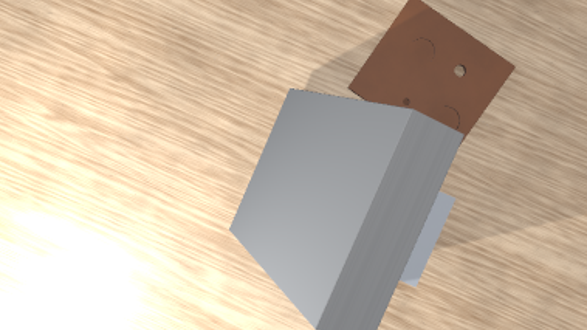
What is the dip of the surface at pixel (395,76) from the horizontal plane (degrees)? around 0°
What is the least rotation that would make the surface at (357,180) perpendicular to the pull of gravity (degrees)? around 67°
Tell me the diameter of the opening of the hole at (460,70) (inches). around 0.5in
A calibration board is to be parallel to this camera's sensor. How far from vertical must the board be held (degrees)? around 87°
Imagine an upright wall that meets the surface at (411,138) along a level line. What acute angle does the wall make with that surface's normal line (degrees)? around 23°
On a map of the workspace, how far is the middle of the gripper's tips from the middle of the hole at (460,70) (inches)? around 7.6in
